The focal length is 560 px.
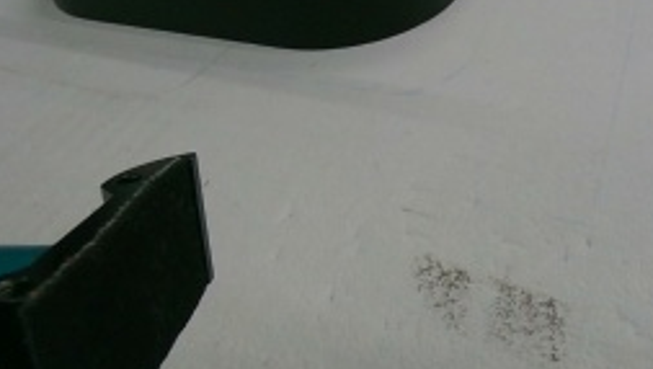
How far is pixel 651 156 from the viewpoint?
20.0cm

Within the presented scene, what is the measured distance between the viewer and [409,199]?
21.0 centimetres

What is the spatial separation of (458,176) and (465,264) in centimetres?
4.2

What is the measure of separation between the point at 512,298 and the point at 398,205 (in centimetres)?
5.6

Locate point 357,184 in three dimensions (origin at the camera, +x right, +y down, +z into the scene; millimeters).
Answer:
(13, 0, 222)

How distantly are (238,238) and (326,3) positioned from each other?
131 mm

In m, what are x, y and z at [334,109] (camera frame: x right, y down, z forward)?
(0.004, -0.034, 0.258)

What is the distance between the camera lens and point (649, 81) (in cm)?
23.0

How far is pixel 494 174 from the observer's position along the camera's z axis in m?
0.211

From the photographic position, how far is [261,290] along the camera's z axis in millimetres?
195

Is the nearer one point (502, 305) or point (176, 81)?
point (502, 305)

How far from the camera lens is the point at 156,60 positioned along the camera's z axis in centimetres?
31.7

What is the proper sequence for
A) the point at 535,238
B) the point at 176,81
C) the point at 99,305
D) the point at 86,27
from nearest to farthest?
the point at 99,305 < the point at 535,238 < the point at 176,81 < the point at 86,27

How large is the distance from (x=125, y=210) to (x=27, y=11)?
1.233ft

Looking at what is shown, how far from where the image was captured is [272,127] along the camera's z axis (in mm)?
257

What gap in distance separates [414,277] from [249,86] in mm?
143

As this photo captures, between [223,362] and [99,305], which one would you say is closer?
[99,305]

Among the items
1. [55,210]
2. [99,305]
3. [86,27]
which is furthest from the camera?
[86,27]

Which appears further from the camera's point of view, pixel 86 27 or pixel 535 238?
pixel 86 27

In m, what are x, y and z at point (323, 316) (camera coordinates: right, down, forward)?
(0.000, 0.042, 0.184)

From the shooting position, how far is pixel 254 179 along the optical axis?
0.235 metres

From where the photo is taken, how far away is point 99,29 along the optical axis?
355 mm

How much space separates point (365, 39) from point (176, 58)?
10.3 centimetres
